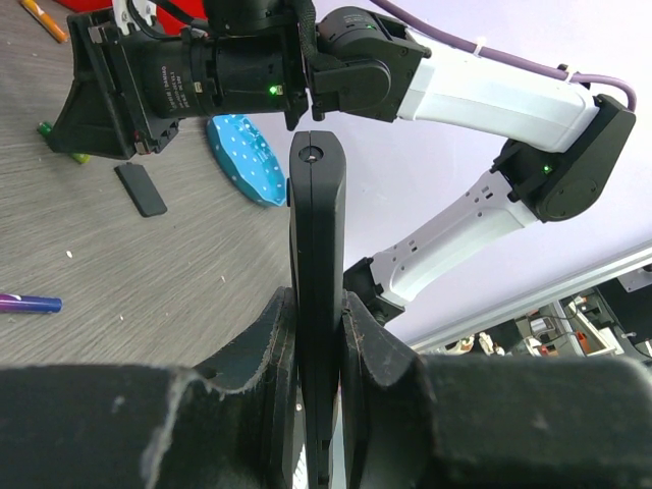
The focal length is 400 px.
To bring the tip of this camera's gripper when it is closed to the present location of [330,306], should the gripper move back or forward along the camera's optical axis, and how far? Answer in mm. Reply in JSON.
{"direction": "back", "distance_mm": 46}

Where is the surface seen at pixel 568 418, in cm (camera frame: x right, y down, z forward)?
(1.9, 1.4, 3.1)

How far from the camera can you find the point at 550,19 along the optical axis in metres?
0.68

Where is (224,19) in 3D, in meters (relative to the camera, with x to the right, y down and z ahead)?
(-0.065, -0.144, 0.252)

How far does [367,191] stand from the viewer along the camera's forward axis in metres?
0.82

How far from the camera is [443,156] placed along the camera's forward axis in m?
0.78

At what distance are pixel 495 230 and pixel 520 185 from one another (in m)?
0.06

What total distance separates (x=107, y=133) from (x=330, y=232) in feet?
0.98

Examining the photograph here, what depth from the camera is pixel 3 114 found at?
1.001ft

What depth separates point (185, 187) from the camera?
1.600 ft

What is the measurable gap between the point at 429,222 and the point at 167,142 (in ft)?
1.02

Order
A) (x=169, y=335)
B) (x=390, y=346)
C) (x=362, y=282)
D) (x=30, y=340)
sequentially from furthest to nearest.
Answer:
(x=362, y=282) → (x=169, y=335) → (x=30, y=340) → (x=390, y=346)

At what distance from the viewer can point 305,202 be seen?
0.287ft

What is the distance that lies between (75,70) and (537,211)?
1.391ft

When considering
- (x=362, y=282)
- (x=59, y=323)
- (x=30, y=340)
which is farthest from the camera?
(x=362, y=282)

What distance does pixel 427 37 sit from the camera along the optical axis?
323 millimetres

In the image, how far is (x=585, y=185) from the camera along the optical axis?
0.39 m

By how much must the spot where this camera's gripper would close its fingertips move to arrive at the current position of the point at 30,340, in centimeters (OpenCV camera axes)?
(-18.3, 4.1, 9.8)

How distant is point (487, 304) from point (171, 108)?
0.76m

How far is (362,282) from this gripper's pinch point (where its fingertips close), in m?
0.38

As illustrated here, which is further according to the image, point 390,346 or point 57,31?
point 57,31

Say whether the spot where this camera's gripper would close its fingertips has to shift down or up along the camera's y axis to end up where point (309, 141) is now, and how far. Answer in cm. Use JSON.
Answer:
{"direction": "up", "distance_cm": 4.3}

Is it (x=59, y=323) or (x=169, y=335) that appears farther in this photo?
(x=169, y=335)

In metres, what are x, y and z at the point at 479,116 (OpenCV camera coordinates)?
(0.129, -0.110, 0.336)

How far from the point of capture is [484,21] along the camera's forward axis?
69.7cm

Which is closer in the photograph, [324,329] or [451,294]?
[324,329]

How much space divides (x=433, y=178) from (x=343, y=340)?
74.2 cm
